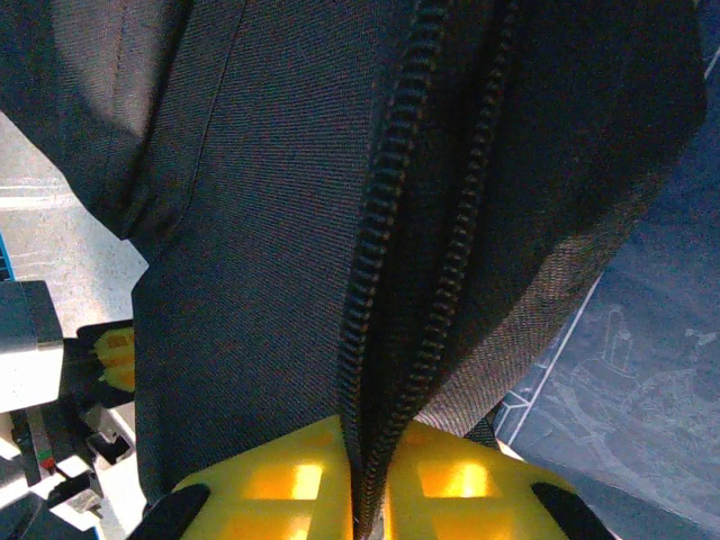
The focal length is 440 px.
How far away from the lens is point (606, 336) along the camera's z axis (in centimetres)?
12.8

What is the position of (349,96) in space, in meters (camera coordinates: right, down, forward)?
(-0.004, -0.062, 0.153)

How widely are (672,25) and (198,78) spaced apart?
18.6 cm

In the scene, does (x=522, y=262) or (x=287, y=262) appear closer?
(x=522, y=262)

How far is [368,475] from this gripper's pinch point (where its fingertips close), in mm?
16

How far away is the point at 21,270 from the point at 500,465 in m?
0.72

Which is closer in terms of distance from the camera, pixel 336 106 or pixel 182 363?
pixel 336 106

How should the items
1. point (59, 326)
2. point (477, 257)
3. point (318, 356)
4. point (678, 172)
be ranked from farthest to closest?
point (59, 326)
point (318, 356)
point (678, 172)
point (477, 257)

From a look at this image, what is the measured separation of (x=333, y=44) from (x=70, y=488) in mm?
244

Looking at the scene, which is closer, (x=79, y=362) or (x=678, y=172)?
(x=678, y=172)

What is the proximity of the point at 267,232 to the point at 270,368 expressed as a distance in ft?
0.18

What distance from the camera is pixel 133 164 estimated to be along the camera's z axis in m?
0.25

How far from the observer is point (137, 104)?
23.1 cm

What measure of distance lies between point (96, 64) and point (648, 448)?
28.9cm

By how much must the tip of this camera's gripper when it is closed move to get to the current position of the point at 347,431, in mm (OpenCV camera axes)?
(-4, -8, -18)

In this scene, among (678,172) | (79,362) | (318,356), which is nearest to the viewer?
(678,172)

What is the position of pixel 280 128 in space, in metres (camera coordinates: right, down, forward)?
(-0.033, -0.059, 0.177)

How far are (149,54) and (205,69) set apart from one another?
39mm

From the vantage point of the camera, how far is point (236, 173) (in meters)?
0.20

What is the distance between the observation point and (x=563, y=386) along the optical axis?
0.455 feet

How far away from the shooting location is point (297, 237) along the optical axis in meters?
0.17

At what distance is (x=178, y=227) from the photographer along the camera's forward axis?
0.23m

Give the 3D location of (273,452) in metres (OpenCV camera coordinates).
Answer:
(-0.015, 0.030, 0.073)

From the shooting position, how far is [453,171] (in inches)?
2.78

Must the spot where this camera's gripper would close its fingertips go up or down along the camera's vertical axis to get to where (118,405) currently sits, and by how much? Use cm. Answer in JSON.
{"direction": "down", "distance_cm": 3.6}

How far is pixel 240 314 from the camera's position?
0.19 m

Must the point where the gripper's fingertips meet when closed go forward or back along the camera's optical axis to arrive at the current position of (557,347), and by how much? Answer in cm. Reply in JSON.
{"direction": "forward", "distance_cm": 4.5}
